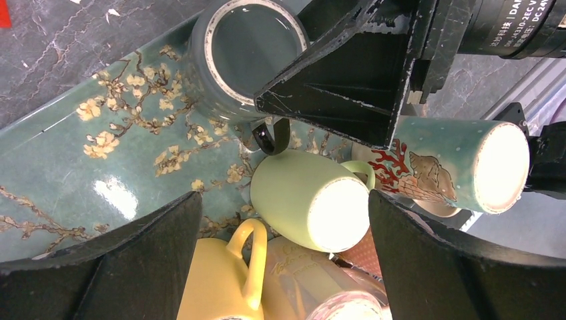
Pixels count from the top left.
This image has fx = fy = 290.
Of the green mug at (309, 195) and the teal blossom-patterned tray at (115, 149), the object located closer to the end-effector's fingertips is the green mug.
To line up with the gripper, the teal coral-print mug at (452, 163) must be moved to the left in this image.
